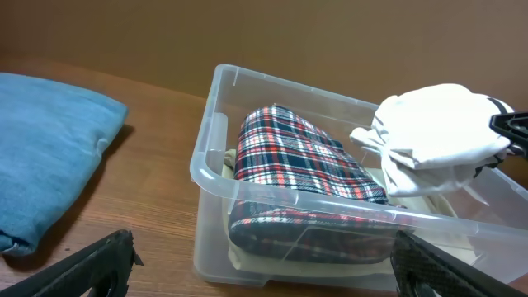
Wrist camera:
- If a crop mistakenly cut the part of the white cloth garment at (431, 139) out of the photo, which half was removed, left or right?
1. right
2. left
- 1.
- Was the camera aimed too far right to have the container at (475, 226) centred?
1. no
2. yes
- 1.
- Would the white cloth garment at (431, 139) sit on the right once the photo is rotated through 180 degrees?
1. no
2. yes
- 1.
